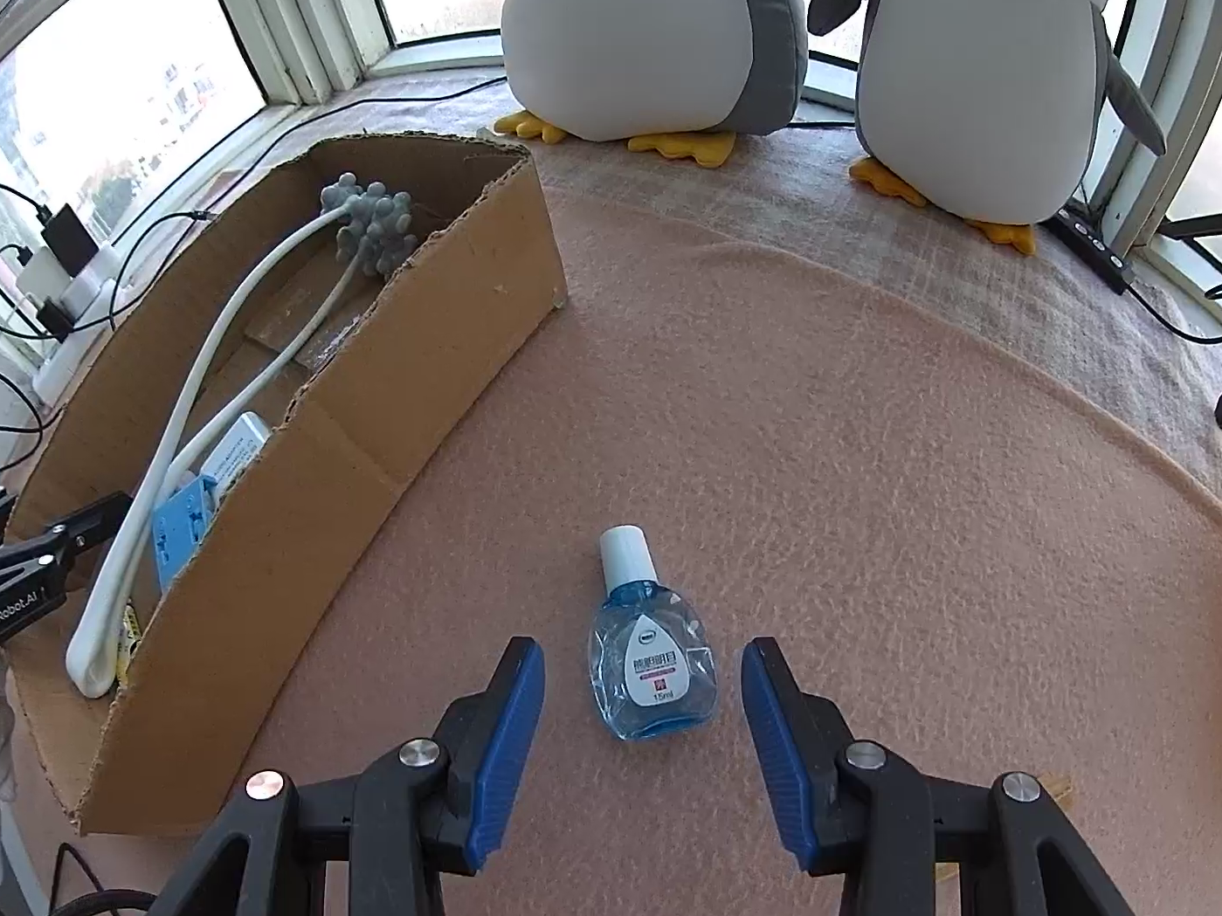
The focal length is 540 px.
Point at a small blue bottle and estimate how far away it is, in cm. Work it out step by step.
Location: (650, 656)
Edges: (591, 643), (696, 615)
Apparent size = √((696 − 591)² + (643 − 615)²) = 109 px
True size ≈ 2.7 cm
Depth = focal length × true size / apparent size = 540 × 2.7 / 109 = 13.4 cm
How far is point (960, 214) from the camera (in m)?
0.202
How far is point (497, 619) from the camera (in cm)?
14.9
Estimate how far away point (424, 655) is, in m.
0.146
